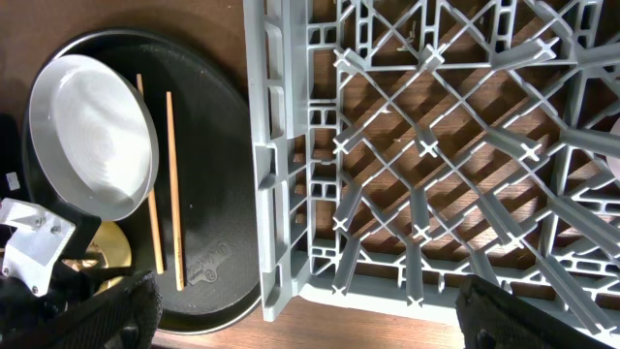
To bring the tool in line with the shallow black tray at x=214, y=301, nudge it left.
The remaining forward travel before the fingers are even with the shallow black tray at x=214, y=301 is 21.6 centimetres.
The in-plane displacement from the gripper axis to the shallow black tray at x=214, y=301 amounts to 11.7 centimetres to the left and 23.7 centimetres down.
